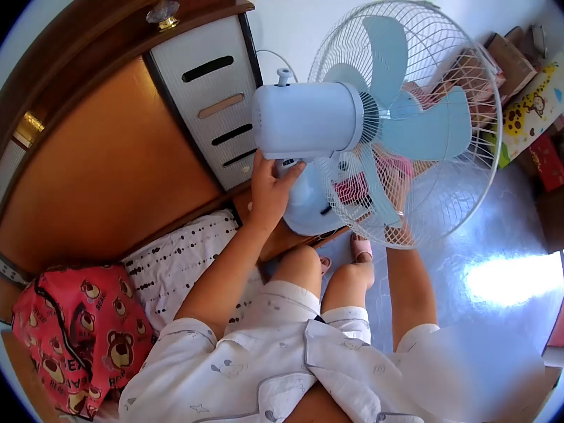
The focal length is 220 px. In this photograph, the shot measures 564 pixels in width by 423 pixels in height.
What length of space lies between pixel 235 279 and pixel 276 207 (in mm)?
135

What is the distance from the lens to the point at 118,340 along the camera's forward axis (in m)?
0.362

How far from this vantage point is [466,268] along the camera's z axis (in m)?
1.048

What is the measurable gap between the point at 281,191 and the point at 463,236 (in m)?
1.601

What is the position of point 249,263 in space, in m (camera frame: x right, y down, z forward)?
(-0.055, 0.087, 0.354)

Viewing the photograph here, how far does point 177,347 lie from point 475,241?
1.871 m

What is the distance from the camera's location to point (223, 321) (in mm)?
328

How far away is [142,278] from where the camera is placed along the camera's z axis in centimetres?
61.2

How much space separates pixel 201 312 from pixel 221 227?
372mm

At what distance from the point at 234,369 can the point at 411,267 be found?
346mm

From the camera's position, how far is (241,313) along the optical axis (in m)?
0.584

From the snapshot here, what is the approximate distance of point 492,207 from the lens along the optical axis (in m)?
1.357

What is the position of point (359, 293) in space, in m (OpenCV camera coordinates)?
(0.225, 0.243, 0.581)

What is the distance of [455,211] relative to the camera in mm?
1158

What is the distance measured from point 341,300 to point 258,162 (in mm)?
444

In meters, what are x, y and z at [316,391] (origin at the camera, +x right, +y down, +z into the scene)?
(0.035, 0.201, 0.179)

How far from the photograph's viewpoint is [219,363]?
0.205 m

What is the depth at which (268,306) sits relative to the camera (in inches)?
19.51
